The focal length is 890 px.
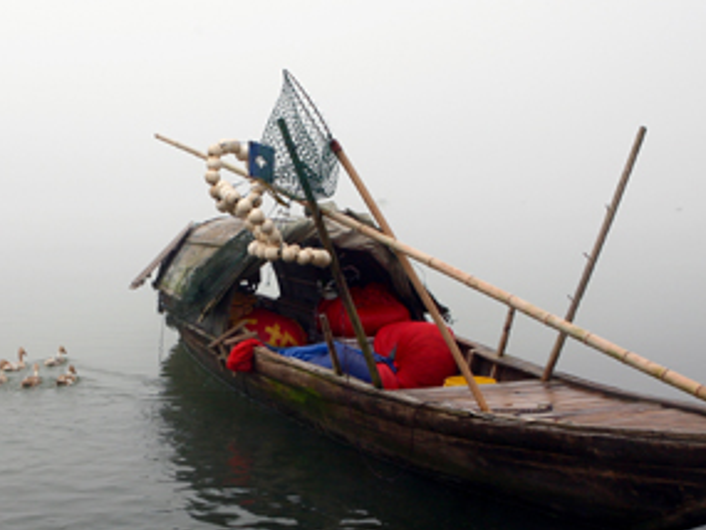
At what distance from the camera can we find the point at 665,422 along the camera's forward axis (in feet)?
31.7

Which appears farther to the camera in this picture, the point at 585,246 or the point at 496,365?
the point at 585,246

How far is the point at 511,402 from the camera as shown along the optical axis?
11273 mm

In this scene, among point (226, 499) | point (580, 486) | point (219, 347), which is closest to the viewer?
point (580, 486)

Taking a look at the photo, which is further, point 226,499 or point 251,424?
point 251,424

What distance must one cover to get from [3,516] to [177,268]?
9804 millimetres

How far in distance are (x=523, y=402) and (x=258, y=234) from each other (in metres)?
4.76

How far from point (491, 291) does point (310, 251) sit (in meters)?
3.61

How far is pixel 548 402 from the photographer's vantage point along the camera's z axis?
11185 mm

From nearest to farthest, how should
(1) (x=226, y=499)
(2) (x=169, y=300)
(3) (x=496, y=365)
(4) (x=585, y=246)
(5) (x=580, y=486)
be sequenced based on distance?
(5) (x=580, y=486), (1) (x=226, y=499), (3) (x=496, y=365), (2) (x=169, y=300), (4) (x=585, y=246)

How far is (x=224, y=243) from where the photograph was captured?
1744 centimetres

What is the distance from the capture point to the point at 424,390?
12.1 metres

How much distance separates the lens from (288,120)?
13.2 meters

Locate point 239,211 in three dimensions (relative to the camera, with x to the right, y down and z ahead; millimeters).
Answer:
(-1774, -807, 13583)

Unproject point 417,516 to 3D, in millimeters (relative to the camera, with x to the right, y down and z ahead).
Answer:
(737, 3022, 10768)

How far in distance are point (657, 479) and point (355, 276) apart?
9.42 meters

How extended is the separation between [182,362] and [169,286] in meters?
2.89

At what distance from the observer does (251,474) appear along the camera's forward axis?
12542 millimetres

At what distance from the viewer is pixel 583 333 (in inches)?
398

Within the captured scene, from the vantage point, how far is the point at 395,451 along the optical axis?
11.5 metres

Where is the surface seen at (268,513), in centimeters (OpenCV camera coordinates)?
(-106, 310, 1087)

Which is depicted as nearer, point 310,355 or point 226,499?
point 226,499

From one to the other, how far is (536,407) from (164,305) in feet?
43.7
